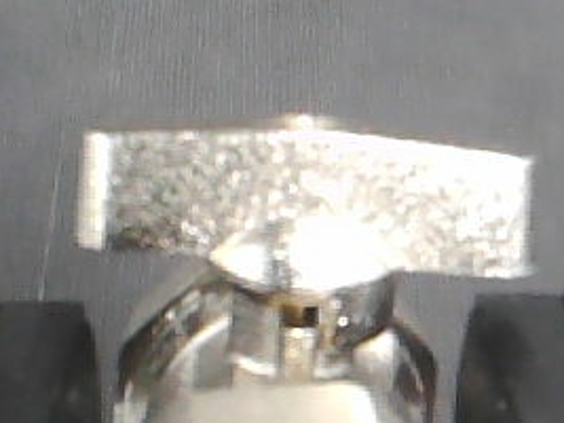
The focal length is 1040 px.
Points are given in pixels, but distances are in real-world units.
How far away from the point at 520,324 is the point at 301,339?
0.072 feet

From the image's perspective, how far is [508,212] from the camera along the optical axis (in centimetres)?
12.2

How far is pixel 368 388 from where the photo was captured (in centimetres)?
9.9

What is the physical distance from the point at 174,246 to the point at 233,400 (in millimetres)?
27

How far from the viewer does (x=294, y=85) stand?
41.1cm

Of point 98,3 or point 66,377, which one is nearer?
point 66,377

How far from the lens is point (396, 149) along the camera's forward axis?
115mm

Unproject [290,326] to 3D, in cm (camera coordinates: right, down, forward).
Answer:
(0.1, 1.2, 11.0)

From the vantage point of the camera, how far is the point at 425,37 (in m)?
0.429

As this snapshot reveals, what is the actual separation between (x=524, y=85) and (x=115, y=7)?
0.170 meters

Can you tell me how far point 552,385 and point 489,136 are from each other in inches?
12.45

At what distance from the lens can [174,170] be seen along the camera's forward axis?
0.116m

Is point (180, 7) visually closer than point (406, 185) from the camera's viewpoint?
No

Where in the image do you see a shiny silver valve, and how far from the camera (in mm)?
(309, 199), 114 mm

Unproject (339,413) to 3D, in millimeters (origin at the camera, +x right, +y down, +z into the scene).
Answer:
(5, 17, 92)

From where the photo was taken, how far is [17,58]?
0.407 m

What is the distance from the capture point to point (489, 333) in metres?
0.106

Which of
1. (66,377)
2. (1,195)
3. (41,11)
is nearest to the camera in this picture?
(66,377)
